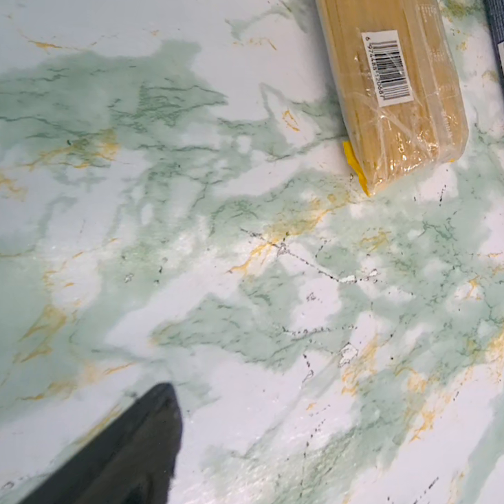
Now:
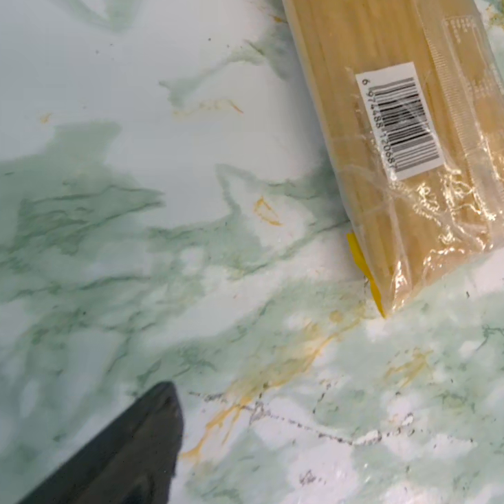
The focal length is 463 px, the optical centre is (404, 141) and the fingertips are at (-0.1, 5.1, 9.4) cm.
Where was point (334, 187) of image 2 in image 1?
[336, 110]
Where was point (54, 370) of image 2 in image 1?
[161, 199]
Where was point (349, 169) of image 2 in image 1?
[351, 95]
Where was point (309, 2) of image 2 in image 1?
out of view
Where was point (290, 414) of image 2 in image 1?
[301, 254]
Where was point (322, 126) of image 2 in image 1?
[333, 66]
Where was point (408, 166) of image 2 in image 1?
[390, 98]
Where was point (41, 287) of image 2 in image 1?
[153, 144]
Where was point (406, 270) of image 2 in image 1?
[384, 165]
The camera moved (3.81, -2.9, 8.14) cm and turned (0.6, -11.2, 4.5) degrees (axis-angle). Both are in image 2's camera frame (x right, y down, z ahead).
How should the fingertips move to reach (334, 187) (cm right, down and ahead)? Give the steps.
Same point in image 1: (336, 110)
Lens distortion: small
Without the rotation = (336, 110) rotated by (-0.6, 11.2, -4.5) degrees = (425, 117)
Parallax in x = 425 - 334 = 91 px
Pixels from centre = 425 - 404 = 21 px
Depth = (focal length * move right - pixels from centre * move ahead) / parallax = (463 * 3.81 - 21 * 8.14) / 91 = (1764.03 - 170.94) / 91 = 1593.09 / 91 = 17.5 cm
Right of the camera = (x - centre x) * depth / focal length = (334 - 404) * 17.5 / 463 = -2.6 cm
Down from the camera = (y - centre y) * depth / focal length = (187 - 141) * 17.5 / 463 = 1.7 cm
From the fingertips = (right, down, depth) - fingertips = (-2.6, 1.7, 17.5) - (-0.1, 5.1, 9.4) = (-2.5, -3.4, 8.1) cm
Is that point where the fingertips would close? no
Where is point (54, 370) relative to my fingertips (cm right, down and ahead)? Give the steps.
Same point in image 1: (161, 199)
Lens distortion: small
Without the rotation = (161, 199) rotated by (-0.6, 11.2, -4.5) degrees = (271, 213)
Parallax in x = 271 - 54 = 217 px
Pixels from centre = 271 - 404 = -133 px
Depth = (focal length * move right - pixels from centre * move ahead) / parallax = (463 * 3.81 - (-133) * 8.14) / 217 = (1764.03 - (-1082.62)) / 217 = 2846.65 / 217 = 13.1 cm
Right of the camera ≈ -10.0 cm
Down from the camera ≈ 6.1 cm
From the fingertips = (right, down, depth) - fingertips = (-10.0, 6.1, 13.1) - (-0.1, 5.1, 9.4) = (-9.9, 1.0, 3.7) cm
Is that point where the fingertips would close? no
